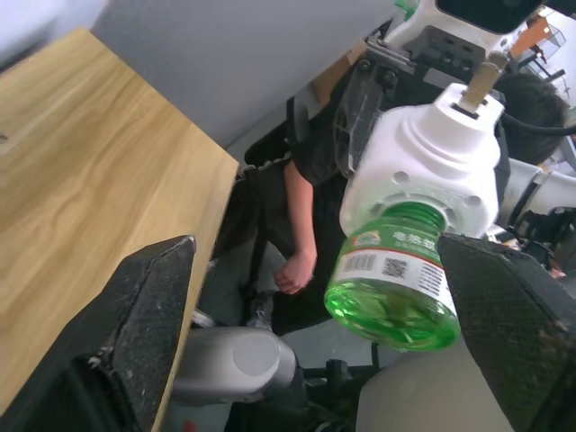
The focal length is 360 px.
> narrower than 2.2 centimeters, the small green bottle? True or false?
False.
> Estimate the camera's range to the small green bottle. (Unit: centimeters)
About 10.4 centimeters.
